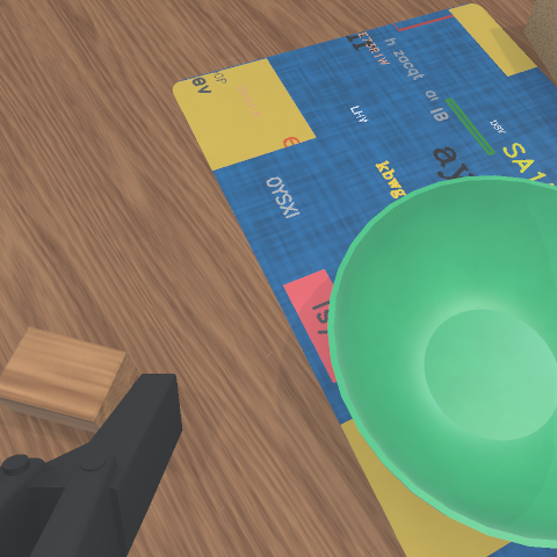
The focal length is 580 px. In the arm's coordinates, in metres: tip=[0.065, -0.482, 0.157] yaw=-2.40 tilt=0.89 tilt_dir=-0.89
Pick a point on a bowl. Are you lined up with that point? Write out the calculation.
Bowl: pixel (513, 353)
Going straight down, the gripper lands at: (340, 502)
Error right in the image ≈ 0.100 m
Error up in the image ≈ 0.082 m
Image right, in the arm's axes = (cos(yaw), sin(yaw)) = (cos(-2.40), sin(-2.40)) = (-0.737, -0.675)
Image up, in the arm's axes = (-sin(yaw), cos(yaw)) = (0.675, -0.737)
Move = error right × image right + error up × image up = 0.100 × (-0.737, -0.675) + 0.082 × (0.675, -0.737) = (-0.018, -0.128) m
Target = tip + move = (0.065, -0.482) + (-0.018, -0.128) = (0.047, -0.610) m
Length of the move = √((-0.018)² + (-0.128)²) = 0.129 m
Lined up (within 0.02 m)? 0.129 ≥ 0.02, so no
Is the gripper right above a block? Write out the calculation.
Block: pixel (65, 380)
Going straight down, the gripper lands at: (340, 502)
Error right in the image ≈ -0.137 m
Error up in the image ≈ 0.051 m
Image right, in the arm's axes = (cos(yaw), sin(yaw)) = (cos(-2.40), sin(-2.40)) = (-0.737, -0.675)
Image up, in the arm's axes = (-sin(yaw), cos(yaw)) = (0.675, -0.737)
Move = error right × image right + error up × image up = -0.137 × (-0.737, -0.675) + 0.051 × (0.675, -0.737) = (0.135, 0.055) m
Target = tip + move = (0.065, -0.482) + (0.135, 0.055) = (0.200, -0.427) m
Length of the move = √(0.135² + 0.055²) = 0.146 m
Lined up (within 0.02 m)? 0.146 ≥ 0.02, so no
